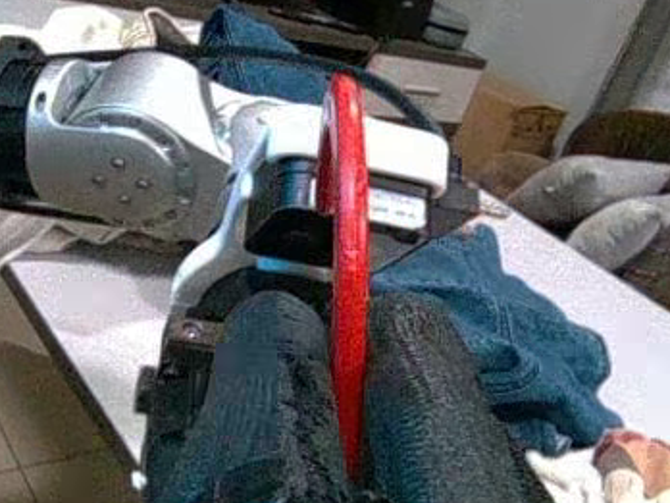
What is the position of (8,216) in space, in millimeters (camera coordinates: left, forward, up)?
(243, 561, 25)

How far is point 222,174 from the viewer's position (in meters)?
0.28

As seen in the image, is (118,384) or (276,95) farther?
(276,95)

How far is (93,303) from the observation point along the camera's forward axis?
0.54 meters

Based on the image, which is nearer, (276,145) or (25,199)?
(276,145)

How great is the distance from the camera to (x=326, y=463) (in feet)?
0.21

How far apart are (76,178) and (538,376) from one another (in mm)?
387

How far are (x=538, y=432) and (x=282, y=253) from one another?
1.338ft

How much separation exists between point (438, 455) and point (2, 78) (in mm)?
274

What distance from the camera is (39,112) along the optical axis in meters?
0.28

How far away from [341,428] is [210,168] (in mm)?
219

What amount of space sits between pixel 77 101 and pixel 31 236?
320mm

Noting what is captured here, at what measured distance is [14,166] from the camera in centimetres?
29.1

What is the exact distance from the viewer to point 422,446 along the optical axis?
66 mm

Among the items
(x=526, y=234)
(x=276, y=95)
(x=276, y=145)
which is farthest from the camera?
(x=526, y=234)

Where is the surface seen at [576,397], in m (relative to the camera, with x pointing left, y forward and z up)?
(-0.179, 0.591, -0.110)

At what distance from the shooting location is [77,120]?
0.28 meters

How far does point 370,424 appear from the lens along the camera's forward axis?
7.1 cm

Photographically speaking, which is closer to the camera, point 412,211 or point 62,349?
point 412,211

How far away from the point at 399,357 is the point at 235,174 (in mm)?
176

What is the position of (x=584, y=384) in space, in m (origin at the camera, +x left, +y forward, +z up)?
(-0.208, 0.665, -0.113)

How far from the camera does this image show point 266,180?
0.21m

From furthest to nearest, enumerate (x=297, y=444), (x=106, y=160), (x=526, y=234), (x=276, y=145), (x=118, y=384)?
1. (x=526, y=234)
2. (x=118, y=384)
3. (x=106, y=160)
4. (x=276, y=145)
5. (x=297, y=444)
